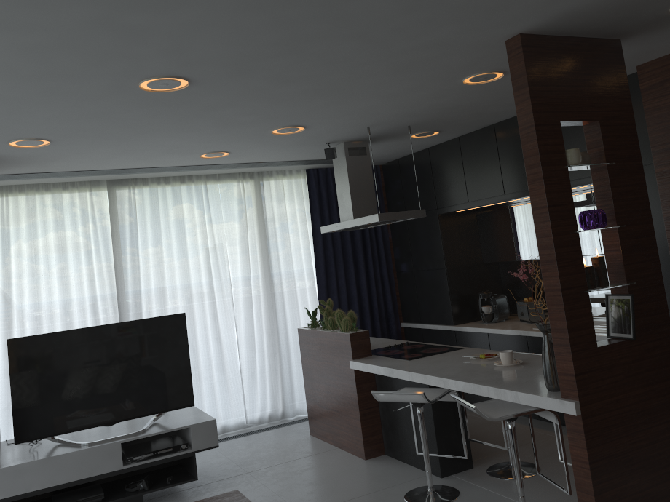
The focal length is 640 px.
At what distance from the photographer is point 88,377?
4.65 meters

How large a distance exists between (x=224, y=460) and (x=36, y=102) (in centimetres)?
345

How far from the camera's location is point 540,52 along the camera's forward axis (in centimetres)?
317

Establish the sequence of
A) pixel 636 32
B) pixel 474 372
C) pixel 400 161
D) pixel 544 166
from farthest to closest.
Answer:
pixel 400 161 > pixel 474 372 > pixel 636 32 > pixel 544 166

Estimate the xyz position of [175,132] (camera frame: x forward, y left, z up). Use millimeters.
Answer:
(4346, 1093, 816)

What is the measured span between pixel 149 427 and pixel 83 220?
7.08ft

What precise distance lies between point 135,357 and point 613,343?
325 centimetres

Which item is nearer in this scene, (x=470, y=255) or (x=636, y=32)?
(x=636, y=32)

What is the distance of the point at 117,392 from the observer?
4730mm

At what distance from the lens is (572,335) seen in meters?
3.12

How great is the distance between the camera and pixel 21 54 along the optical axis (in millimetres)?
2577

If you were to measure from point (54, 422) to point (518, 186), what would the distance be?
3973 millimetres

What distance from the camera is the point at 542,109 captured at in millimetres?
3147

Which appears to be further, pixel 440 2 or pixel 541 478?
pixel 541 478

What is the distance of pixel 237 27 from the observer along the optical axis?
2575 mm

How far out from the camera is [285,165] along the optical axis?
643cm

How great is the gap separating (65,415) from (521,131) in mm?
3580

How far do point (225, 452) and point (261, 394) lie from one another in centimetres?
91

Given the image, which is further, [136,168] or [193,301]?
[193,301]

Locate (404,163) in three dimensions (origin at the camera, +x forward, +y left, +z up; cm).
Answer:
(687, -75, 94)

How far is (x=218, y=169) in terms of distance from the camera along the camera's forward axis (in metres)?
6.13

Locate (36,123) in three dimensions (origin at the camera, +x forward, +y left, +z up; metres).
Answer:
(3.67, 1.74, 0.74)

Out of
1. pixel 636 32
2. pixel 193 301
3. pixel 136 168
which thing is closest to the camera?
pixel 636 32
